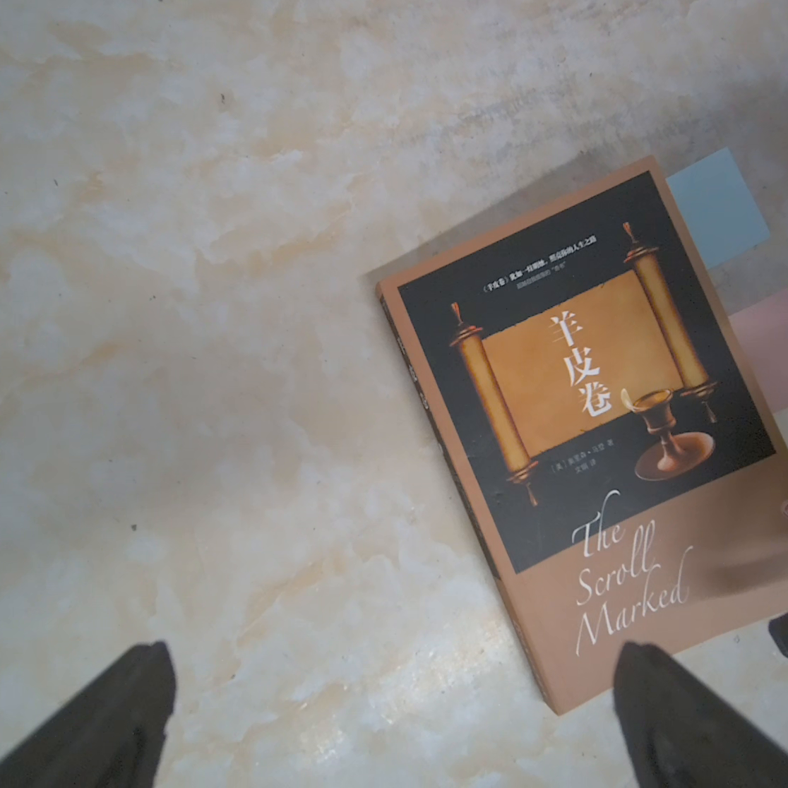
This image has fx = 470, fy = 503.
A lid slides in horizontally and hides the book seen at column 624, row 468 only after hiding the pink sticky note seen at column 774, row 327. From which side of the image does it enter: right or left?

right

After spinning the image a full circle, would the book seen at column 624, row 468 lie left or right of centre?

right

